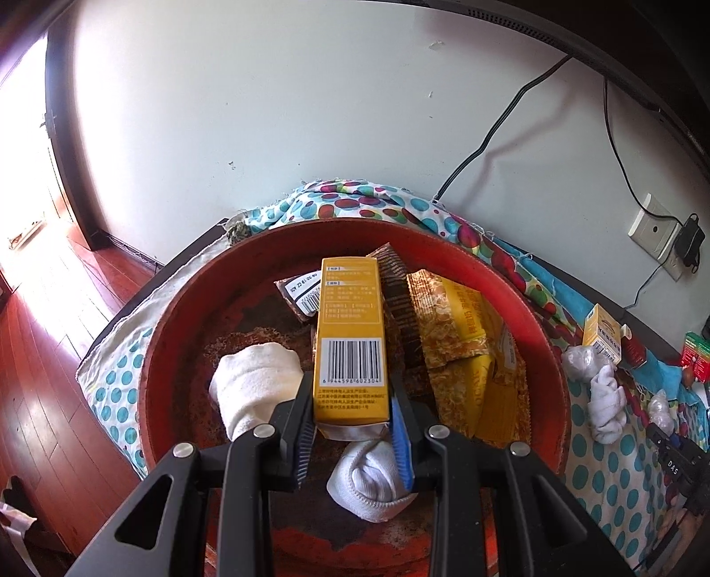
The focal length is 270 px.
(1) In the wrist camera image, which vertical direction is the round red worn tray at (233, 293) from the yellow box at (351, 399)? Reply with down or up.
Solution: up
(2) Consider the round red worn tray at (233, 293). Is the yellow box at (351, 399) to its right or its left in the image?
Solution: right
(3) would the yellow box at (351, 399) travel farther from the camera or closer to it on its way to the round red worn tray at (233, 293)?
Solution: farther
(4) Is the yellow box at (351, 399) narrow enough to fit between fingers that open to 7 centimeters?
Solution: yep
